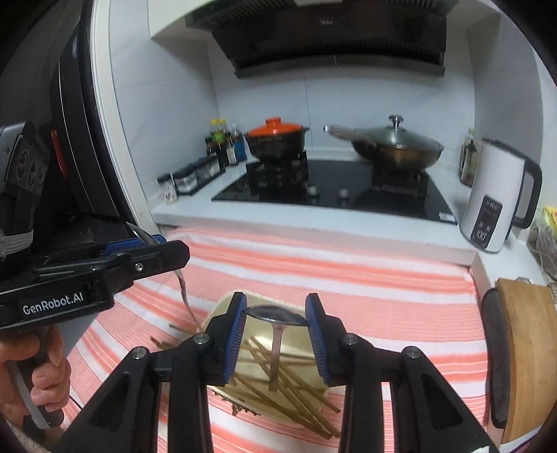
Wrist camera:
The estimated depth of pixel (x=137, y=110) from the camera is 0.557 meters.
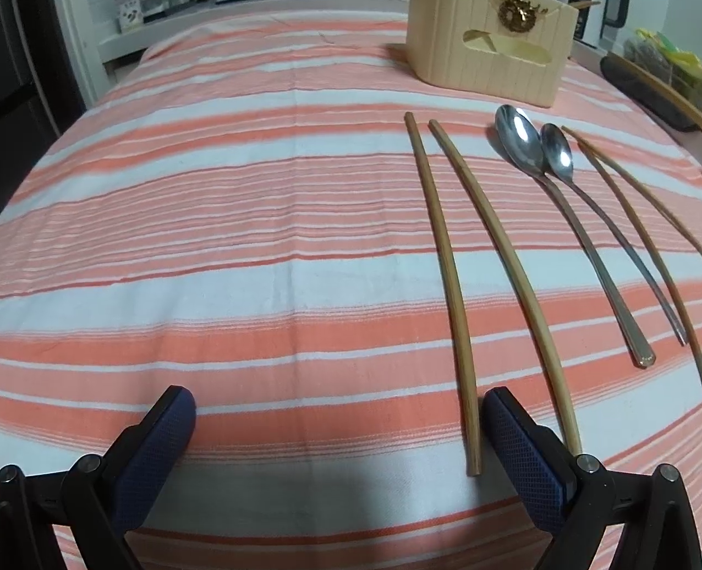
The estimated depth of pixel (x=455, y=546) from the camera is 0.079 meters.
